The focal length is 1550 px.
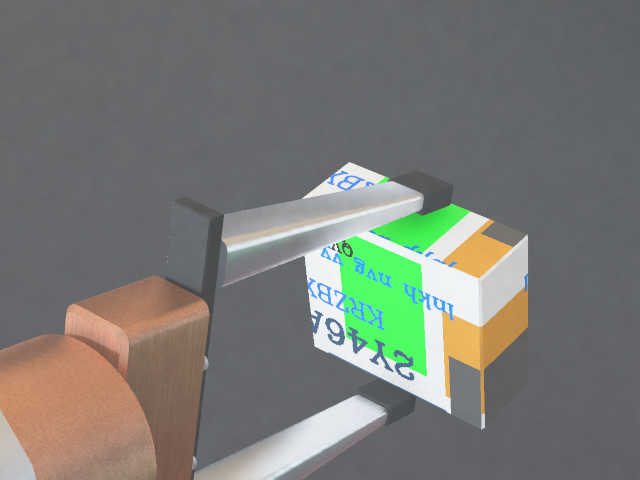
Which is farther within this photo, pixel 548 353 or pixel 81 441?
pixel 548 353

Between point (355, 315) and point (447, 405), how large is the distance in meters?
0.046

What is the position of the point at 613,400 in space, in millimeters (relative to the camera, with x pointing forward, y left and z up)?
(1679, -317, -173)

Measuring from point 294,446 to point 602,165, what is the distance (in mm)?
1270

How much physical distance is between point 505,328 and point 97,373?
172 mm

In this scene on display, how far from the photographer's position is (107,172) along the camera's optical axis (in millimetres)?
1701

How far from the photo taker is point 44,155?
1.701 m

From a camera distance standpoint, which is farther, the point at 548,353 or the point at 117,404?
the point at 548,353

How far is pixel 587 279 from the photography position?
5.611 feet

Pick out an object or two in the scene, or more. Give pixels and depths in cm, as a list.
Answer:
- box (426, 304): 53.3 cm

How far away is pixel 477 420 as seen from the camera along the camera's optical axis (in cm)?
54.9

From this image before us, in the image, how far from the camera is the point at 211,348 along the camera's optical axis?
1.662 m

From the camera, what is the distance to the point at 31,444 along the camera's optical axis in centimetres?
38.9

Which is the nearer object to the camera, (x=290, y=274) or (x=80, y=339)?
(x=80, y=339)

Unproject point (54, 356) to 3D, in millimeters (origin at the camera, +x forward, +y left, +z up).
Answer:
(415, 71, -31)

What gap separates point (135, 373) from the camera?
0.426 m

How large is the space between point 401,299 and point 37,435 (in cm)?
18.1

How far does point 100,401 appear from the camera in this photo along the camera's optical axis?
0.409m
